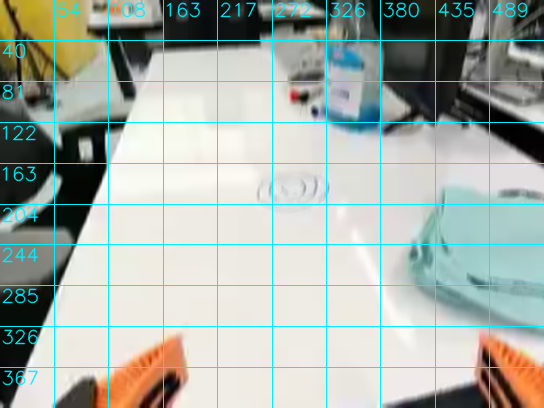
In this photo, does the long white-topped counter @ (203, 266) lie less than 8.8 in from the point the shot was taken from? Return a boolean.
False

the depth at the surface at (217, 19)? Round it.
Approximately 65 in

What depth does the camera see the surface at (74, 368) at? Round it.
Approximately 9 in

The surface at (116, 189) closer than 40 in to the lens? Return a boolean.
True

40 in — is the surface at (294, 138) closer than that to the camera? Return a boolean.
True

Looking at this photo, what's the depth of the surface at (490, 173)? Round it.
Approximately 19 in

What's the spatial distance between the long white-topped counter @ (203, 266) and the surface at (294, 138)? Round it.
Approximately 13 in

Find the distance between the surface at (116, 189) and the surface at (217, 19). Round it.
Approximately 54 in

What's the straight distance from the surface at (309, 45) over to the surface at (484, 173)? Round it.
Approximately 30 in

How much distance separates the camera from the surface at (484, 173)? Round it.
Approximately 19 in

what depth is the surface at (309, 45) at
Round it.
Approximately 44 in

